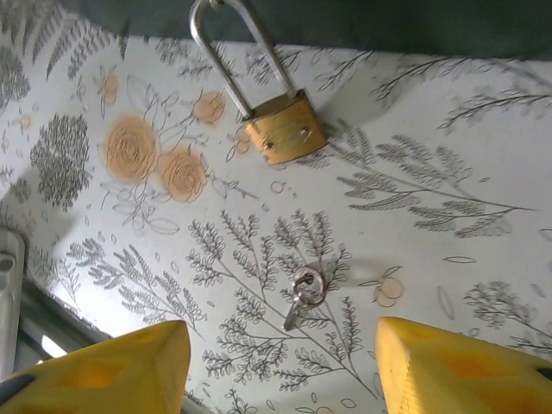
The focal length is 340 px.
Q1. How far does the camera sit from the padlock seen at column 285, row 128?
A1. 139 millimeters

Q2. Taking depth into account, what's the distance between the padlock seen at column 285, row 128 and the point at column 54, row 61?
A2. 183 millimeters

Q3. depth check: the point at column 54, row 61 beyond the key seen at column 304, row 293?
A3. yes

